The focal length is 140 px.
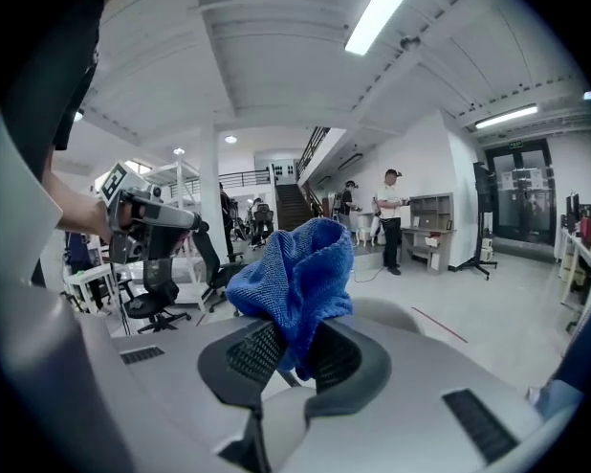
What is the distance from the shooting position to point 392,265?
92.18 inches

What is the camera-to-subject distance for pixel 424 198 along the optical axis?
215.7cm

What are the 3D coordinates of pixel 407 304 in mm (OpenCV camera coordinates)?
(1324, 798, 1362)

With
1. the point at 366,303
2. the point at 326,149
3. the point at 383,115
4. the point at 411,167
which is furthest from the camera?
the point at 326,149

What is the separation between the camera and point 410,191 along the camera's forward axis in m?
2.522

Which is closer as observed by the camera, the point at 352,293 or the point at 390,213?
the point at 352,293

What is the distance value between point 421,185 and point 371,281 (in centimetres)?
213.8

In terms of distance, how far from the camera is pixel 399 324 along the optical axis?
1.009 feet

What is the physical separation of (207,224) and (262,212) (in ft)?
6.642

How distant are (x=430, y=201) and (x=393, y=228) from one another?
932 millimetres

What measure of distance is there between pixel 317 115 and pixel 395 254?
280.8 cm

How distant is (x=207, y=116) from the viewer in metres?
1.761

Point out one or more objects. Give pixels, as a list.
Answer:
- blue cloth [299,277]

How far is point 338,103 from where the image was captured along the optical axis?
1.900 metres

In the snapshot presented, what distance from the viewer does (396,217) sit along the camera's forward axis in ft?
7.303

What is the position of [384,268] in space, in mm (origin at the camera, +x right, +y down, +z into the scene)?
(1705, 613, 2475)

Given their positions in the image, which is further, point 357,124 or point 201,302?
point 357,124

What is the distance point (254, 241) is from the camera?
440.8 centimetres
